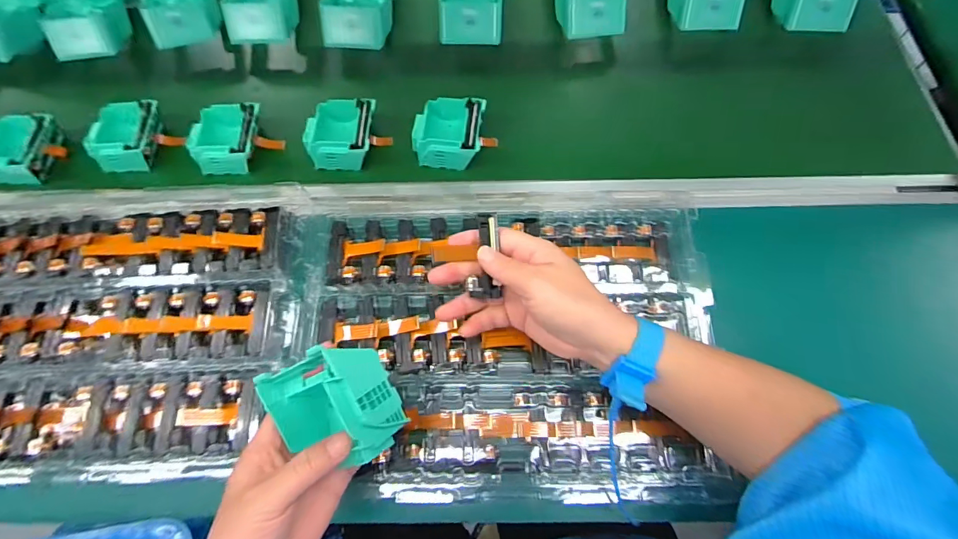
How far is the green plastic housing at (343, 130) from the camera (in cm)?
48.9
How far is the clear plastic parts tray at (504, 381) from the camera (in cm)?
38.9
